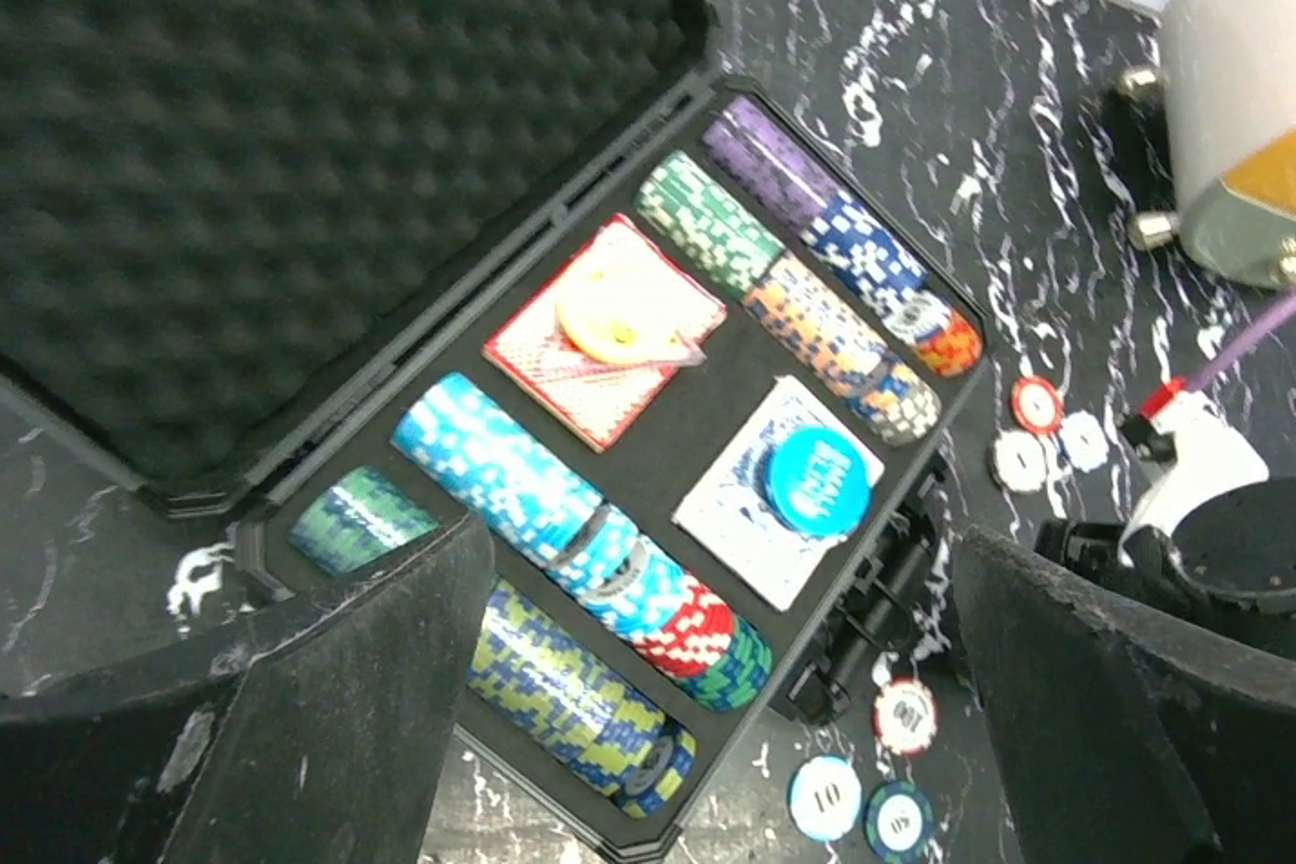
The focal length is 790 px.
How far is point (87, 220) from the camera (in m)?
0.246
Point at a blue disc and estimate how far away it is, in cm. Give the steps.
Location: (814, 479)
Edge pixels: (818, 426), (818, 535)
Apparent span = 535 - 426 = 109 px
True span: about 4.8 cm
Depth = focal length * true span / apparent span = 790 * 4.8 / 109 = 34.8 cm
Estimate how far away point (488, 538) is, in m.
0.151
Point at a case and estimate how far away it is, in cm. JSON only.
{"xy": [298, 182], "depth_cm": 28.8}
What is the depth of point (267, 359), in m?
0.293
